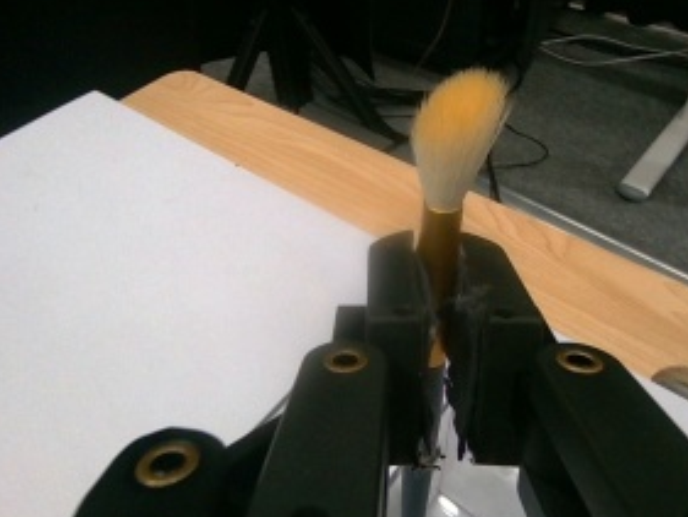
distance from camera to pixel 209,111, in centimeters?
Approximately 51.6 centimeters
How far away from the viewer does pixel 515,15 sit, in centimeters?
Approximately 151.2 centimeters
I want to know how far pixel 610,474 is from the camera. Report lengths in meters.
Approximately 0.051 meters
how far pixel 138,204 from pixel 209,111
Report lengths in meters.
Approximately 0.152 meters
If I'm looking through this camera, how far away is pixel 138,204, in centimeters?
Approximately 40.4 centimeters
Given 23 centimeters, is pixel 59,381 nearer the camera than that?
No
